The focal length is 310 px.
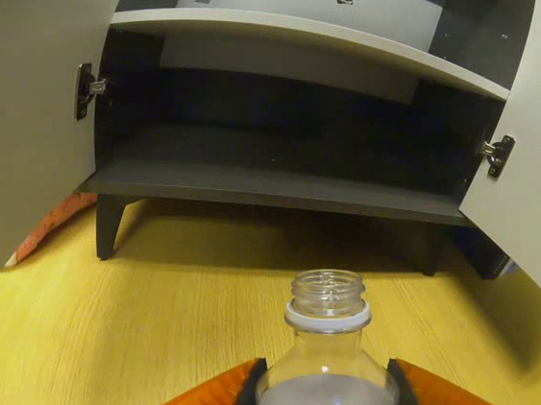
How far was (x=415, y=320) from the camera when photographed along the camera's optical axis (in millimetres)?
311

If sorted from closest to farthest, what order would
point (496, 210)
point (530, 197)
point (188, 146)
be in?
1. point (530, 197)
2. point (496, 210)
3. point (188, 146)

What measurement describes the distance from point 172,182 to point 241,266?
0.486 ft

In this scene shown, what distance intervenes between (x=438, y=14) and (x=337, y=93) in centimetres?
29.1

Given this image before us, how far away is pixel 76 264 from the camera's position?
33.2 centimetres

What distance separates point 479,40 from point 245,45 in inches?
14.58

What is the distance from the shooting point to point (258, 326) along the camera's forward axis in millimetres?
288

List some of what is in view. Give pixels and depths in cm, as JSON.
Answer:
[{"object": "cabinet", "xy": [290, 176], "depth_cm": 35.4}, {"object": "wooden table", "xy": [117, 339], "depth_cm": 24.8}]

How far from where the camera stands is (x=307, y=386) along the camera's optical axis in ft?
0.300

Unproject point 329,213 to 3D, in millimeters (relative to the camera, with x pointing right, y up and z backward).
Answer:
(100, -21, -522)

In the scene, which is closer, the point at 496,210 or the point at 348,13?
the point at 496,210

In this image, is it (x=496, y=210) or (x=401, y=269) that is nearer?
(x=496, y=210)

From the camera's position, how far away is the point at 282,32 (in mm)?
265

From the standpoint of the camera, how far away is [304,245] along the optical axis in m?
0.430

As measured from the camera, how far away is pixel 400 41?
46.8 cm

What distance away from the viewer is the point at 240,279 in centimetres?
35.0

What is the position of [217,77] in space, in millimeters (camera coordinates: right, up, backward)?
(-99, 244, -486)

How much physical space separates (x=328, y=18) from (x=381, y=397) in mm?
590
